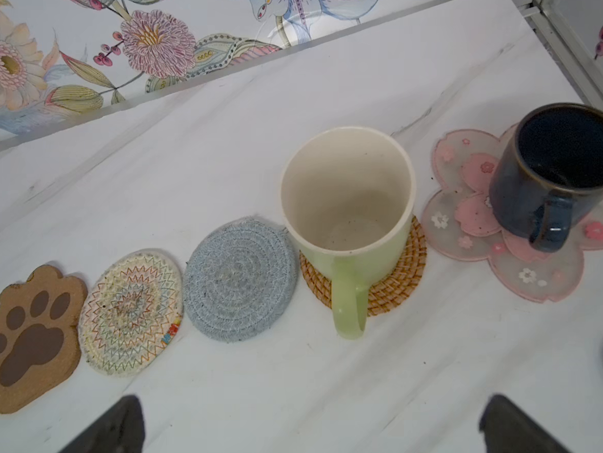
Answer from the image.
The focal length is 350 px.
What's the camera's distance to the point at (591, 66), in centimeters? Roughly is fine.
37 centimeters
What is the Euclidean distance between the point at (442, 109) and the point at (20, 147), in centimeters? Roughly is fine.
53 centimeters
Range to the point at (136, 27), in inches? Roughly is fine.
16 inches
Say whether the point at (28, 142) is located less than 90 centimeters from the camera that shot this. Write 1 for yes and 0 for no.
1
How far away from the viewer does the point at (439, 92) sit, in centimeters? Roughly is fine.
34 centimeters
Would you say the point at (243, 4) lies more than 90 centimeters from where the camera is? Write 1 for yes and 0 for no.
0
